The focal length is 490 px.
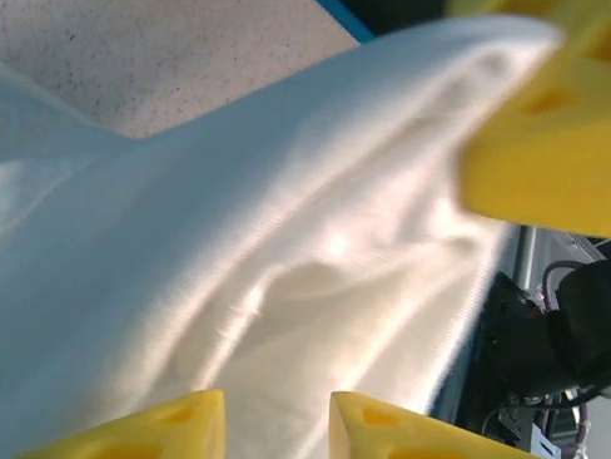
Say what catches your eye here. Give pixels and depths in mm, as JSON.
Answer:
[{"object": "white cloth", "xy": [184, 252], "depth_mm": 85}]

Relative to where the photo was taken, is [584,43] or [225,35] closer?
[584,43]

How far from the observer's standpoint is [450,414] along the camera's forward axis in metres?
0.383

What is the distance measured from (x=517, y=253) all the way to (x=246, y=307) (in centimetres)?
54.0

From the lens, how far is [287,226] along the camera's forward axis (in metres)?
0.083

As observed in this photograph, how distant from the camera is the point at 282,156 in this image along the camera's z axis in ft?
0.257

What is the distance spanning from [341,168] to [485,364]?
1.297 feet

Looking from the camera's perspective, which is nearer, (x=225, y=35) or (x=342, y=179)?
(x=342, y=179)

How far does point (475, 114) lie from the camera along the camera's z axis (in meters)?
0.075

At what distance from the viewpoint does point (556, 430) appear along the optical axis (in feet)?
1.458

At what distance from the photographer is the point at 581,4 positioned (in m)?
0.080

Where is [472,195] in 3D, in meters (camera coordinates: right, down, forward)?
(0.028, -0.006, 0.083)

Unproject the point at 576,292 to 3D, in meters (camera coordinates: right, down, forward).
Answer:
(0.200, 0.047, 0.372)

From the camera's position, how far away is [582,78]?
0.074 m

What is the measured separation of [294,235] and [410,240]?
0.80 inches

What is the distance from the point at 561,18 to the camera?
80 millimetres

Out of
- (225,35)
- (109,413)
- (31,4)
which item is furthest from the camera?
(225,35)

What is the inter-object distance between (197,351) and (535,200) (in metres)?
0.066
